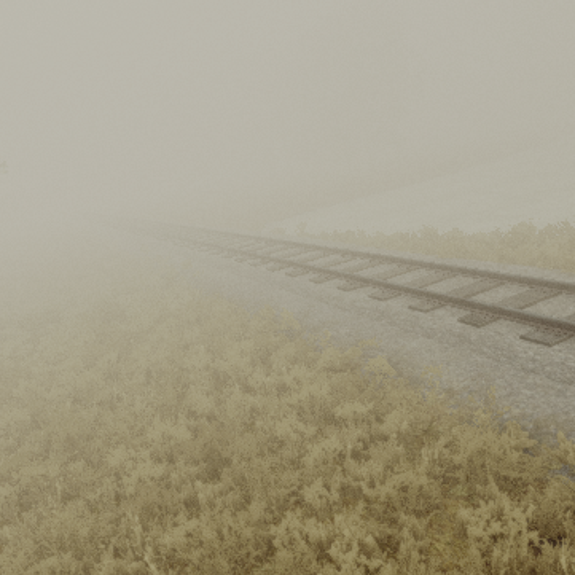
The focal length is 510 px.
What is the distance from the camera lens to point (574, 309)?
855 centimetres

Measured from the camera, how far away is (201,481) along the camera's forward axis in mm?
6408

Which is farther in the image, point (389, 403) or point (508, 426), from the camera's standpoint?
point (389, 403)

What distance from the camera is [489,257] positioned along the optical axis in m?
13.3

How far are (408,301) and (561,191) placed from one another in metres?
20.4

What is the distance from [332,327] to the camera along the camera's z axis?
10148mm

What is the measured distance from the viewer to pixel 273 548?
17.4 feet

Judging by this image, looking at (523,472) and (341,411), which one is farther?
(341,411)

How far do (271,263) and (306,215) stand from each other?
51.3ft

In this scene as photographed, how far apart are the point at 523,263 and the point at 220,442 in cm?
907

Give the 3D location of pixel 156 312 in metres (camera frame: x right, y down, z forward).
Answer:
(-3.44, 0.70, 13.11)

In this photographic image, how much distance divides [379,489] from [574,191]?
2522 centimetres

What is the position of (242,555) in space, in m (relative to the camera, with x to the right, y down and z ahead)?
(-0.46, 2.71, 4.99)

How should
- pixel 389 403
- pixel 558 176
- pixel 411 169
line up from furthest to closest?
pixel 411 169, pixel 558 176, pixel 389 403

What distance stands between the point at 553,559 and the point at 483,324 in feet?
15.3

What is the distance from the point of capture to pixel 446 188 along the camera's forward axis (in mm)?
34148

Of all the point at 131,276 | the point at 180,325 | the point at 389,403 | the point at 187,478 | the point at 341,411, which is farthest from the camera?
the point at 131,276

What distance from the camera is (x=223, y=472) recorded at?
20.8ft

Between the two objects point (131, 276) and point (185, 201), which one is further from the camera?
point (185, 201)

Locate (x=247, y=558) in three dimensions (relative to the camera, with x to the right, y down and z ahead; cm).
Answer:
(-43, 284, 515)

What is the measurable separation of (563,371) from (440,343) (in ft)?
6.56

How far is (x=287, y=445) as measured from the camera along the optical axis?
6.60 meters
